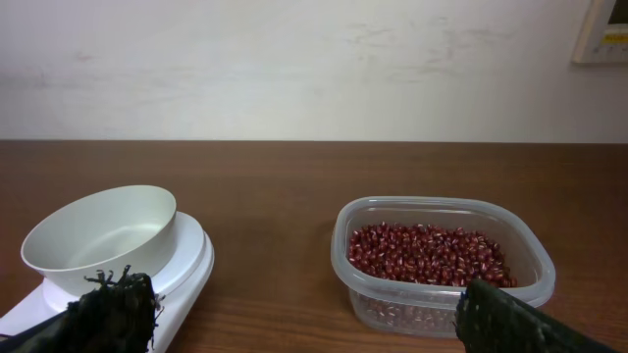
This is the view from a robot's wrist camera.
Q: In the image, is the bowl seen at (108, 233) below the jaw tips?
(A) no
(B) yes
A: A
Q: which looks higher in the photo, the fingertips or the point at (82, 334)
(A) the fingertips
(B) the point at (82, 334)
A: A
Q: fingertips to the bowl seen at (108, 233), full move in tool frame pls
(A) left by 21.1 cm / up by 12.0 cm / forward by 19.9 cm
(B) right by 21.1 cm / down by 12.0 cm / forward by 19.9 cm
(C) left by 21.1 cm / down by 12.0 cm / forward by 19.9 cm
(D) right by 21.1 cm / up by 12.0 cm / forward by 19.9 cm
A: C
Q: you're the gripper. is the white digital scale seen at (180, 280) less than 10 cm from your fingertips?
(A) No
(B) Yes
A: A
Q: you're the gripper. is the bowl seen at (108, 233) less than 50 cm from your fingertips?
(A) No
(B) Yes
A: B
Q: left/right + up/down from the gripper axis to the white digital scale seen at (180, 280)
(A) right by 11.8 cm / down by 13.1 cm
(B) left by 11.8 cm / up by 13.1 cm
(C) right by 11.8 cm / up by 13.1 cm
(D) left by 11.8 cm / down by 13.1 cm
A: D
